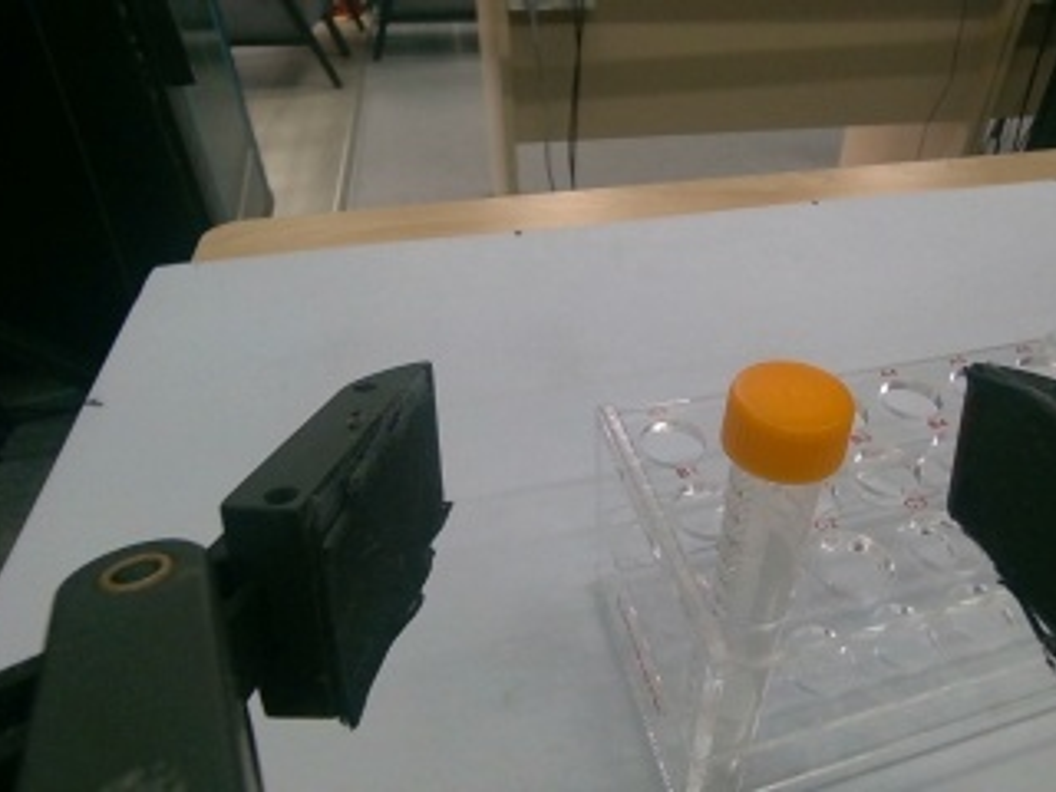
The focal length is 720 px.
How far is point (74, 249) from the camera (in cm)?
112.7
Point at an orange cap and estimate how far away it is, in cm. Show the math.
Pixel: (790, 404)
Opposite edges: (728, 407), (847, 436)
Span in the image = √((847 − 728)² + (436 − 407)²) = 122 px
Physical span ≈ 1.9 cm
Distance from the camera = focal length × physical span / span in the image = 720 × 1.9 / 122 = 11.2 cm
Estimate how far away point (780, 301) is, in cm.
37.5
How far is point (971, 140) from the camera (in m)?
1.723
